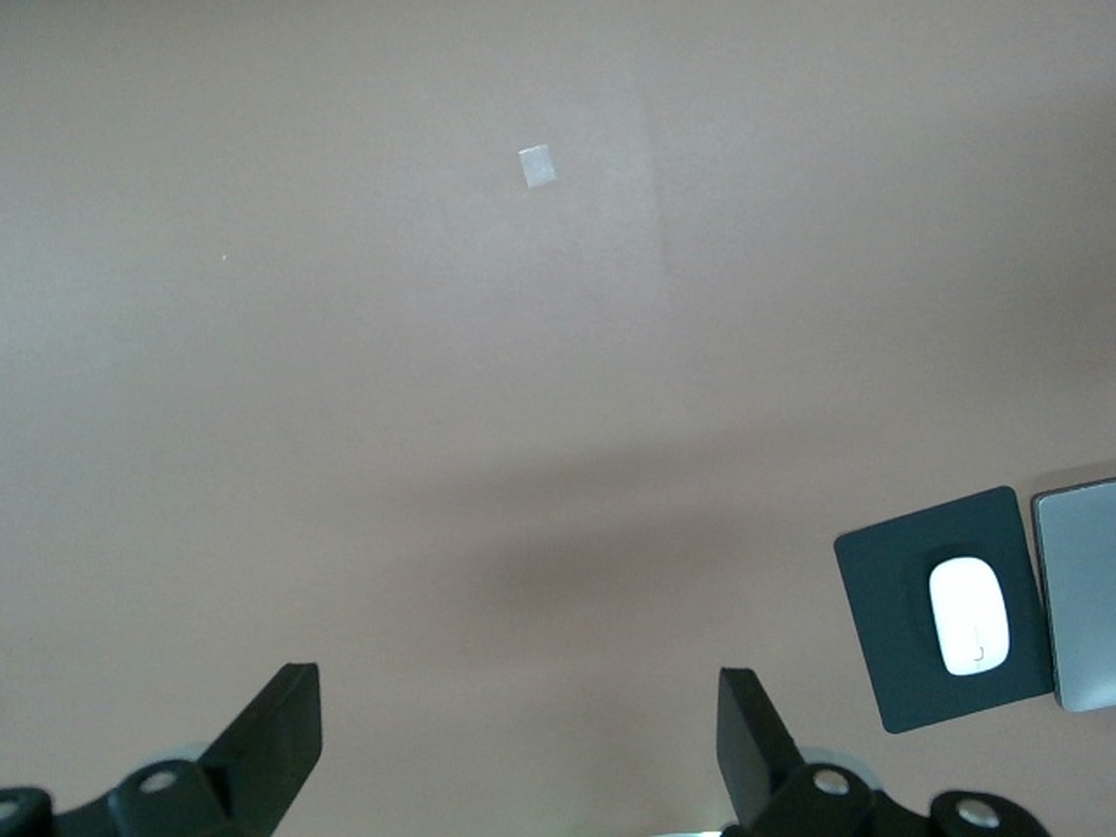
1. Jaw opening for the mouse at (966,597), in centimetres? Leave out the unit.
6
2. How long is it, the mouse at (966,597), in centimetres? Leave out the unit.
11
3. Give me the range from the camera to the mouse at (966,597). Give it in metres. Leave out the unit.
0.58
